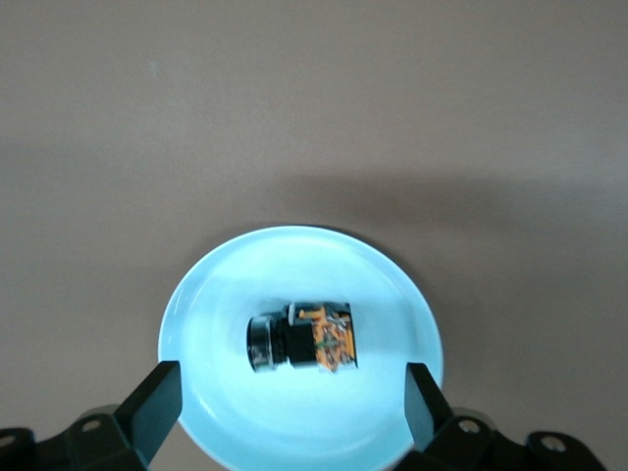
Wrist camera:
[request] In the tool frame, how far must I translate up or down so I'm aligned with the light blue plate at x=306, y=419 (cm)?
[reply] down by 8 cm
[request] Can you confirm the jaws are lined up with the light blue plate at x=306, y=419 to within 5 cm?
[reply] no
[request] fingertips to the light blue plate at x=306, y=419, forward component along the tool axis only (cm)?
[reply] about 10 cm
